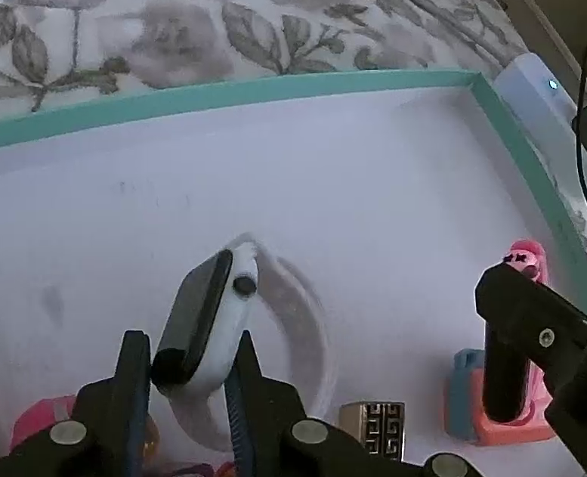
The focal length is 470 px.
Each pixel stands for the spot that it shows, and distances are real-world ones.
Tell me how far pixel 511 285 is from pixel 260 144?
12.4cm

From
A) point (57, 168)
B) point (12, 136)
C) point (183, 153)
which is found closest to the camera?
point (12, 136)

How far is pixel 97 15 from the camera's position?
0.210 metres

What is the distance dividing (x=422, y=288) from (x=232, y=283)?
12.0 cm

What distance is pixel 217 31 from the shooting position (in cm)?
22.9

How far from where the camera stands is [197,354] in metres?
0.100

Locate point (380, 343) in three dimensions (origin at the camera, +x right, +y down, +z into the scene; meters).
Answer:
(0.037, 0.043, 0.187)

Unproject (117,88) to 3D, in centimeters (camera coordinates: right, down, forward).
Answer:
(-7.9, -7.0, 19.6)

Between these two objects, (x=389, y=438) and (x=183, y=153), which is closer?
(x=389, y=438)

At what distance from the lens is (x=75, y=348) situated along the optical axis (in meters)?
0.143

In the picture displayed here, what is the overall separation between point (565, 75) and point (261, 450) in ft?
1.640

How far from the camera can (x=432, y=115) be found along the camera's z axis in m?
0.261

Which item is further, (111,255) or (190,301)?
(111,255)

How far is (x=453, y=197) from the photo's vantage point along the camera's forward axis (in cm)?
23.9

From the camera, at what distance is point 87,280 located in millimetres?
155

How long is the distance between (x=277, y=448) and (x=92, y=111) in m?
0.137

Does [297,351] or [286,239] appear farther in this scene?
[286,239]

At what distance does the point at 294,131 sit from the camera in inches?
8.51

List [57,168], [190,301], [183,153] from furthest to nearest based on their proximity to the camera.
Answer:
[183,153] → [57,168] → [190,301]

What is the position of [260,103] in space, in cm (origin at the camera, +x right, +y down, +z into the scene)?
(-1.3, -5.9, 19.9)

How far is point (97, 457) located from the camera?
70 millimetres

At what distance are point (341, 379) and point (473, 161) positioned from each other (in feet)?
0.513

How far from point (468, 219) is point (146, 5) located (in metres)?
0.209
